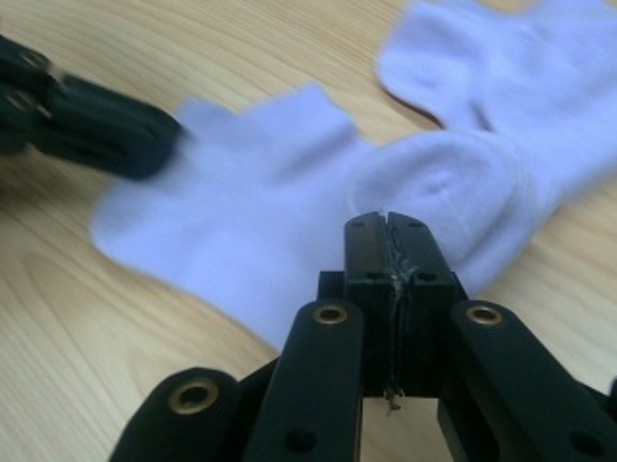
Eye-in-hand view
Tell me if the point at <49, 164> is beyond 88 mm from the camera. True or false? True
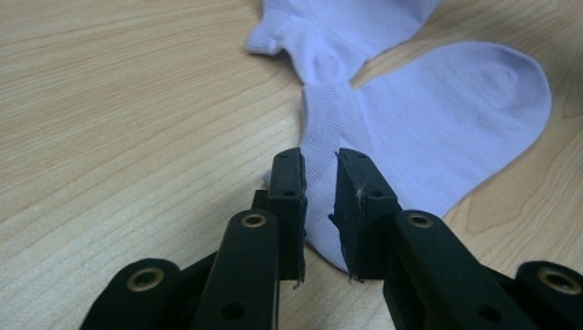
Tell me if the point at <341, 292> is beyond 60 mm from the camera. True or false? True
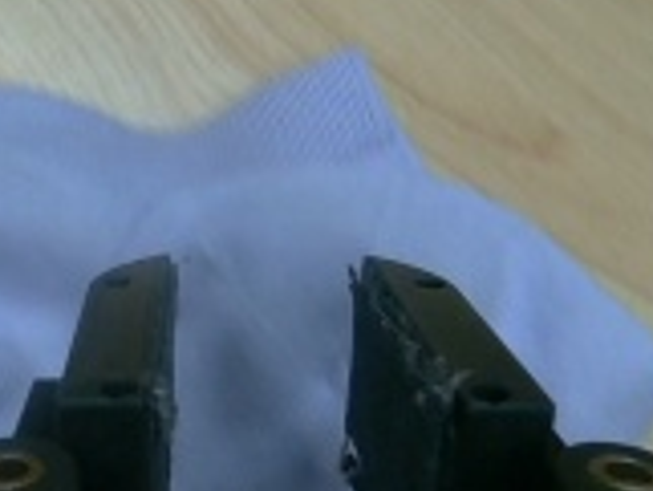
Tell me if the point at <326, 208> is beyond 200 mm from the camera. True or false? False
